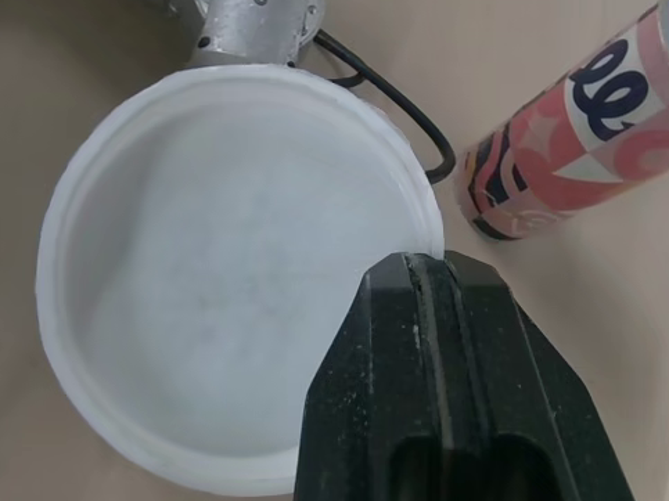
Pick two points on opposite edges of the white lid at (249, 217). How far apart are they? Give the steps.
True span: about 7.8 cm
Edge pixels: (107, 441), (334, 86)
Span in pixels = sqrt((334 - 107)^2 + (441 - 86)^2) = 421 px
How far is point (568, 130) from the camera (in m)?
0.247
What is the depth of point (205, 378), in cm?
11.2
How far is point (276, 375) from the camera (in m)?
0.113
